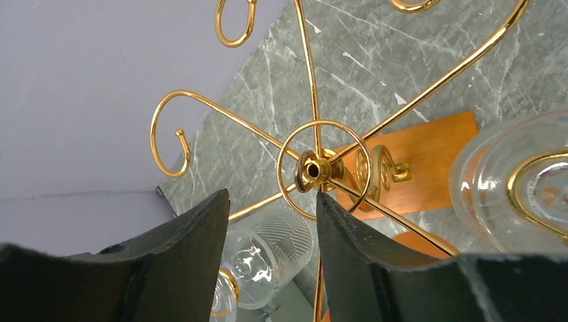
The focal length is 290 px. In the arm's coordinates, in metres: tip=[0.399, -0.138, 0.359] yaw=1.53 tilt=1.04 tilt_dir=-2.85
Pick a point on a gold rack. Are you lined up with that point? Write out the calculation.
Gold rack: pixel (320, 174)
Where the gripper would land if lowered straight down: (385, 188)
Error right in the picture: about 0.022 m (measured in the arm's xy plane; from this camera angle, the point appears left of the landing spot)
Error up in the picture: about 0.012 m
Picture right, in the arm's axes = (cos(yaw), sin(yaw)) = (cos(1.53), sin(1.53)) = (0.041, 0.999)
Picture up, in the arm's axes = (-sin(yaw), cos(yaw)) = (-0.999, 0.041)
Move = error right * picture right + error up * picture up = 0.022 * (0.041, 0.999) + 0.012 * (-0.999, 0.041) = (-0.011, 0.022) m
Target = tip + move = (0.399, -0.138) + (-0.011, 0.022) = (0.388, -0.116) m
Length of the move = sqrt((-0.011)^2 + 0.022^2) = 0.025 m
Lined up (within 0.02 m)? 0.025 >= 0.02, so no
